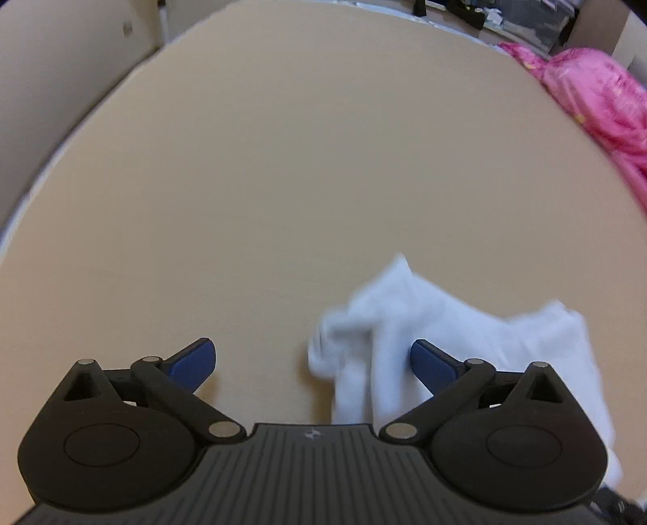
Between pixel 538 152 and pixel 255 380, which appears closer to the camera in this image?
pixel 255 380

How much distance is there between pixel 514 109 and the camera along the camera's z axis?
1.599 ft

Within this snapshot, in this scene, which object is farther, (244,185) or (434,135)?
(434,135)

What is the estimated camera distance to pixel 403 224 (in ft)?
0.866

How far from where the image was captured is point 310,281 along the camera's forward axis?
224 mm

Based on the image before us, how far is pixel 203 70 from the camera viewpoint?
0.382 meters

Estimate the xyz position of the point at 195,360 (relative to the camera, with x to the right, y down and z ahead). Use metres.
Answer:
(-0.051, 0.038, 0.119)

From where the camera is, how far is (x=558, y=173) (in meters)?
0.387

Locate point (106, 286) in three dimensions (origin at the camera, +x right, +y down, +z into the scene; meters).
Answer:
(-0.167, 0.011, 0.199)

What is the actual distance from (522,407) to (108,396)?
113 millimetres

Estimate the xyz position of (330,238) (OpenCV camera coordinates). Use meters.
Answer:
(0.012, -0.028, 0.245)

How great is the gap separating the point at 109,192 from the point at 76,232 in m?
0.053

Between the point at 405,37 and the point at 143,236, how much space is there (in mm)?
833

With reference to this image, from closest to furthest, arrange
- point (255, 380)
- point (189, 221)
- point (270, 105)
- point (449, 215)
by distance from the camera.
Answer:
point (255, 380), point (189, 221), point (449, 215), point (270, 105)

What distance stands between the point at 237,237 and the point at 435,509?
0.226m

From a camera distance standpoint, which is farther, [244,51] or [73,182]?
[244,51]

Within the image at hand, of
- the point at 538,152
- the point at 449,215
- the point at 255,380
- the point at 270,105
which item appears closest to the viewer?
the point at 255,380

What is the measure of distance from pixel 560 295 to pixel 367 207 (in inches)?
9.41

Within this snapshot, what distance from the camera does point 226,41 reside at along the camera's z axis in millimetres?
460

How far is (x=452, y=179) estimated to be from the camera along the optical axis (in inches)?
12.16

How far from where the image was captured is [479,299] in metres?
0.234

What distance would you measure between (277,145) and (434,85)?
1.223ft

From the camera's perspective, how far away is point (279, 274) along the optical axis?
0.224 m
